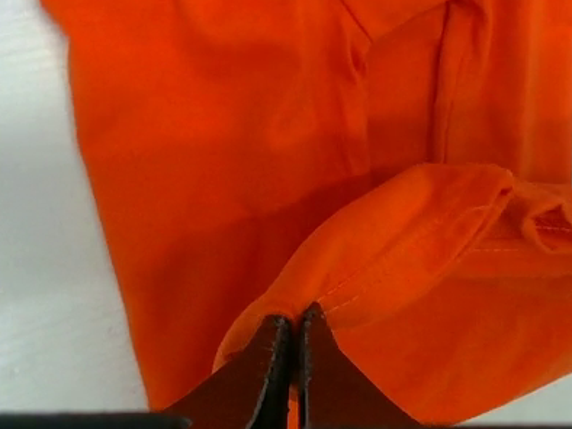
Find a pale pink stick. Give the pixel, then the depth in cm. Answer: Pale pink stick not found
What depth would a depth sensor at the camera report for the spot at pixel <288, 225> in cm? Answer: Approx. 23.2 centimetres
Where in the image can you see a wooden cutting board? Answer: Not visible
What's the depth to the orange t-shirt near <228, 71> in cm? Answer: Approx. 21.1 centimetres
